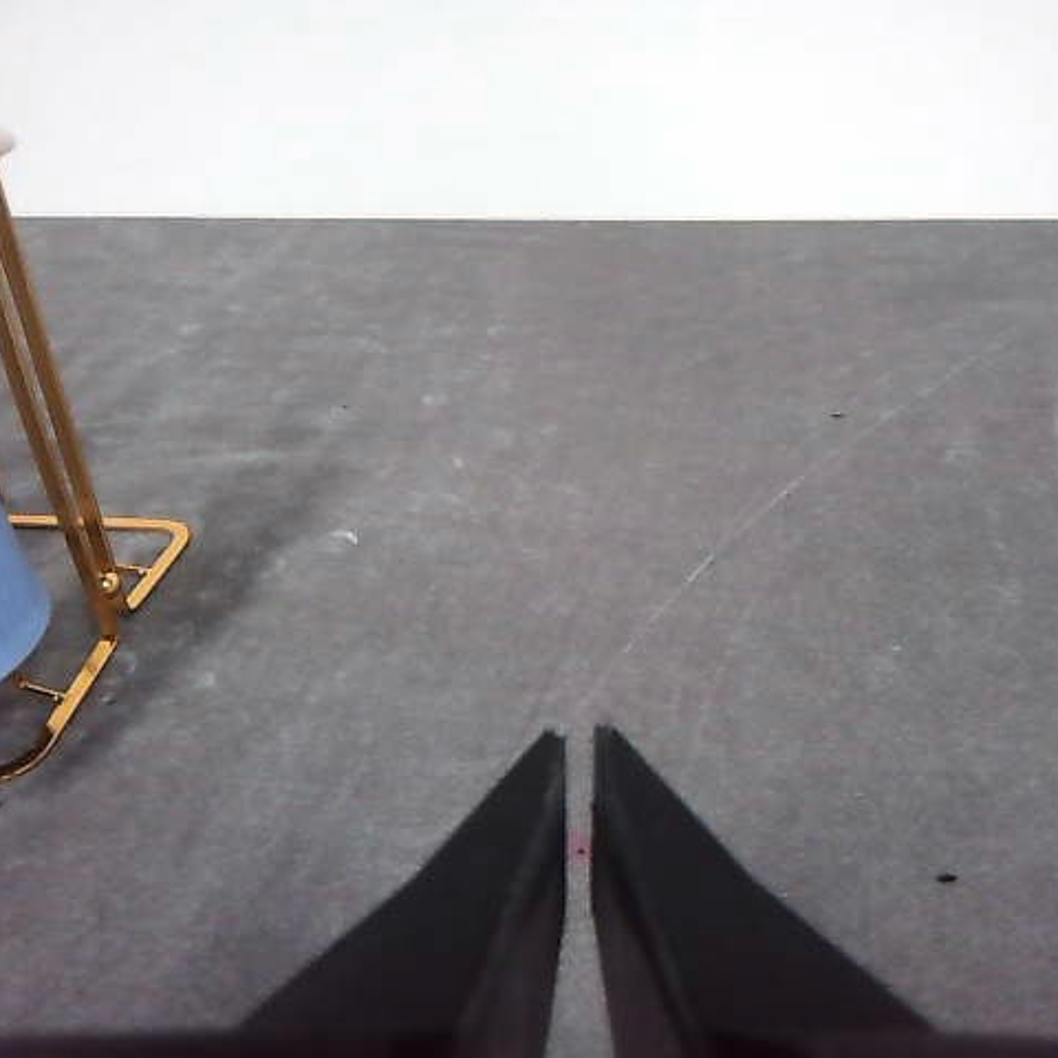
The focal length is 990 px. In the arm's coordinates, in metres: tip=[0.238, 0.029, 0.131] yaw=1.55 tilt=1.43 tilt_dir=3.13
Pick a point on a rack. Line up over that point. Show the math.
Rack: pixel (40, 439)
Where the gripper would land: below the image
Gap right in the image ~ -0.153 m
Gap up in the image ~ 0.166 m
Image right, in the arm's axes = (cos(yaw), sin(yaw)) = (cos(1.55), sin(1.55)) = (0.021, 1.000)
Image up, in the arm's axes = (-sin(yaw), cos(yaw)) = (-1.000, 0.021)
Move = gap right * image right + gap up * image up = -0.153 * (0.021, 1.000) + 0.166 * (-1.000, 0.021) = (-0.169, -0.150) m
New position = tip + move = (0.238, 0.029) + (-0.169, -0.150) = (0.069, -0.121) m
Length of the move = sqrt((-0.169)**2 + (-0.150)**2) = 0.226 m
Lined up before the move (within 0.02 m)? 0.226 >= 0.02, so no
